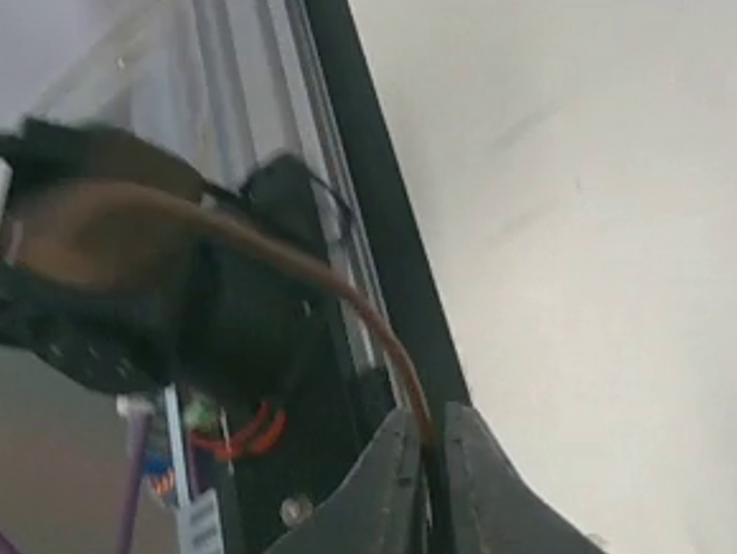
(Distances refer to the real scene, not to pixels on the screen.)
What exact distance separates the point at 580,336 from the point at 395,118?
0.16 meters

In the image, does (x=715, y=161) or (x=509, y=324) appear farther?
(x=509, y=324)

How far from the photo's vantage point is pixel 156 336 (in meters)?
0.35

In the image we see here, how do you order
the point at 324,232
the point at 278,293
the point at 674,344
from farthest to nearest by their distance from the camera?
the point at 324,232 > the point at 278,293 > the point at 674,344

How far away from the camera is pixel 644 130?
369 mm

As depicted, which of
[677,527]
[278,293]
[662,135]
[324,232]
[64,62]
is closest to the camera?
[677,527]

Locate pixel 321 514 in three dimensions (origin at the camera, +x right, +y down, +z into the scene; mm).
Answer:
(-5, 24, 102)

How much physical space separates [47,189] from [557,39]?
0.696 ft

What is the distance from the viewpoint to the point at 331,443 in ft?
1.32

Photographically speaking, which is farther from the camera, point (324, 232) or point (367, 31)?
point (367, 31)

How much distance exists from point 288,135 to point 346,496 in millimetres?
415

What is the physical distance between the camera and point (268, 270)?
41.6 cm

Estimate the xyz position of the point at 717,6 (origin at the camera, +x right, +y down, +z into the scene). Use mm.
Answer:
(131, -102, 366)

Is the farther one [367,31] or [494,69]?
[367,31]

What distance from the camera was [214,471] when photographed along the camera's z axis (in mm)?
456

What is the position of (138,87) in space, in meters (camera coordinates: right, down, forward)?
(-0.141, -0.116, 0.628)

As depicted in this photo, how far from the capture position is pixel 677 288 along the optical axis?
337 millimetres

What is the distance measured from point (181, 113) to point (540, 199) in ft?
0.88

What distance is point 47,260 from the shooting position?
1.090 feet

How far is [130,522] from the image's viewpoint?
460 millimetres

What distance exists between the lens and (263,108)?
1.745 ft

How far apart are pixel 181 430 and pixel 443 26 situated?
0.755 feet

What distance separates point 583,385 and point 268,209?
0.624 ft
